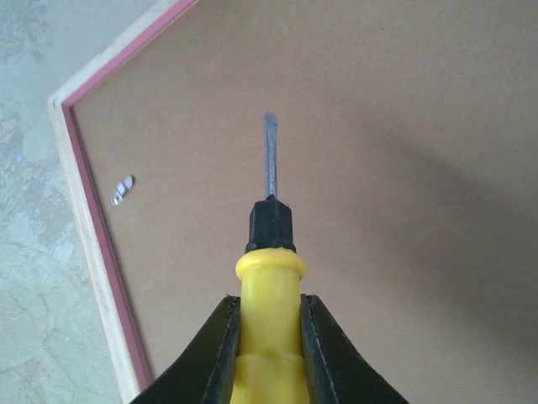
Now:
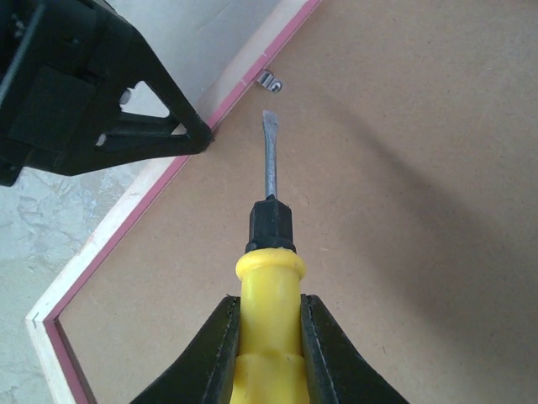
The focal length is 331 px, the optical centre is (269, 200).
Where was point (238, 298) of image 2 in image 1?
on the gripper
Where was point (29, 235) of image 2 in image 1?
out of view
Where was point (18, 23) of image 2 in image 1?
out of view
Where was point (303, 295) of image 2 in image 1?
on the gripper
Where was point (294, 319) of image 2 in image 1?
on the gripper
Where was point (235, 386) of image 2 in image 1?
on the gripper
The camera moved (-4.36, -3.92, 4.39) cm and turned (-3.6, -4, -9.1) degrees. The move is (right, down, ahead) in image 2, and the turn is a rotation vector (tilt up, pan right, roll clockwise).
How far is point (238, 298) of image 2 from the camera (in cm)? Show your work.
In image 1: it moves with the camera, so can't triangulate
Depth: about 8.9 cm
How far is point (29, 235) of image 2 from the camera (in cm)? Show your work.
In image 1: out of view, so can't triangulate
Depth: about 26.6 cm
